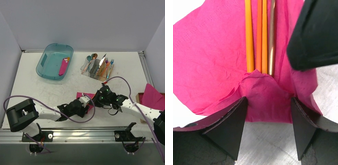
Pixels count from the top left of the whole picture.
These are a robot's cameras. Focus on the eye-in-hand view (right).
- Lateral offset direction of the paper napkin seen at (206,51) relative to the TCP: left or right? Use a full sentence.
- Relative to my fingers, the paper napkin seen at (206,51) is on my left.
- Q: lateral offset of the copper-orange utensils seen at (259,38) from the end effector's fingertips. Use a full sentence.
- The left-right offset of the copper-orange utensils seen at (259,38) with respect to the end effector is 1.2 centimetres left.
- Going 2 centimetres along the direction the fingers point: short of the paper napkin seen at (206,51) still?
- Yes
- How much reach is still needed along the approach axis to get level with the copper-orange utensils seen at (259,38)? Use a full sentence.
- The approach depth from the fingertips to the copper-orange utensils seen at (259,38) is about 5.4 centimetres.
